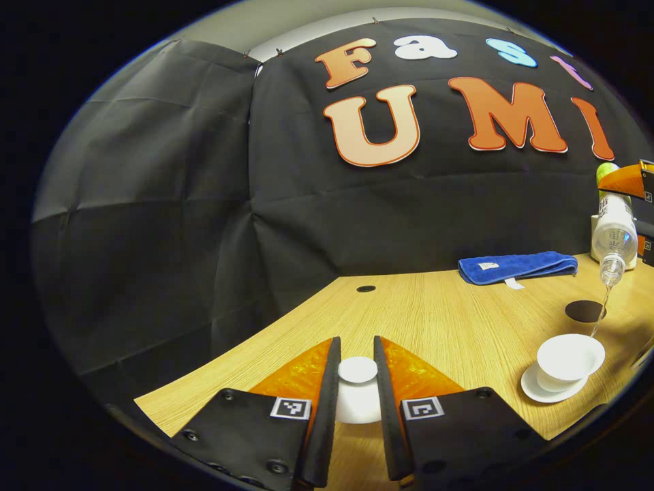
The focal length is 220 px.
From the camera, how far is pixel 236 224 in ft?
2.105

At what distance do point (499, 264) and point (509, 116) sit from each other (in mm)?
520

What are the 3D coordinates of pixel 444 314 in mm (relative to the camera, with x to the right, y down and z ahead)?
(230, 157, 369)

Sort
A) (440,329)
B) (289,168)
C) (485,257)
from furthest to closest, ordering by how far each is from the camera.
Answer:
(289,168) → (485,257) → (440,329)

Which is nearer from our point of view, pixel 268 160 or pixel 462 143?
pixel 462 143

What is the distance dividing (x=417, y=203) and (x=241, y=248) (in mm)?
559

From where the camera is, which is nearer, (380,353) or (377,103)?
(380,353)

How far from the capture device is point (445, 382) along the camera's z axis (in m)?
0.077

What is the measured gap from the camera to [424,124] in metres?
0.507

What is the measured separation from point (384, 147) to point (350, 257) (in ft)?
1.365

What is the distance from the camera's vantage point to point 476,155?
46.2 cm

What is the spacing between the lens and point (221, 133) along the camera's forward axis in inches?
22.23

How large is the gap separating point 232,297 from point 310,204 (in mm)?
411

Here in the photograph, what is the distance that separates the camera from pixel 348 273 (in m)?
0.748

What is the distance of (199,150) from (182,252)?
1.080 ft

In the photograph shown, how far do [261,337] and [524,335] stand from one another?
0.468 metres

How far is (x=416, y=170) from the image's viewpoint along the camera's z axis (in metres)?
0.563

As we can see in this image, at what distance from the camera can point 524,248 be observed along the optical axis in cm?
46.1

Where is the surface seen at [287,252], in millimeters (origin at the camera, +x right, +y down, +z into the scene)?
(-140, 28, 749)

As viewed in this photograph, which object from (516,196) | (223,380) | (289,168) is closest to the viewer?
(223,380)

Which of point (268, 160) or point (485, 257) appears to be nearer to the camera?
point (485, 257)

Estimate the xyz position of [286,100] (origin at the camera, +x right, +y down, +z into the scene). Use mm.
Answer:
(-175, -612, 638)

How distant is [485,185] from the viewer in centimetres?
47.7
